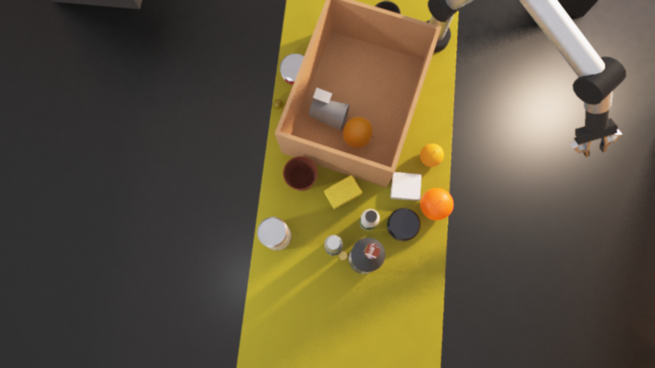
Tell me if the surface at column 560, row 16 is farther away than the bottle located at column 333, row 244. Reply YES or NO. NO
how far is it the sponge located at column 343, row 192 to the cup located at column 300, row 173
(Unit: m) approx. 0.13m
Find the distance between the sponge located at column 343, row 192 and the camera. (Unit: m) approx. 1.24m
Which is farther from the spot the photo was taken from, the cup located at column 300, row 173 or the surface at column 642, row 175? the surface at column 642, row 175
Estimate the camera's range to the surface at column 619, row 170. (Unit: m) approx. 2.19m
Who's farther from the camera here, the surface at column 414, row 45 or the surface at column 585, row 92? the surface at column 414, row 45
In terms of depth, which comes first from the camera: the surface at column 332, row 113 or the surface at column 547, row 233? the surface at column 332, row 113
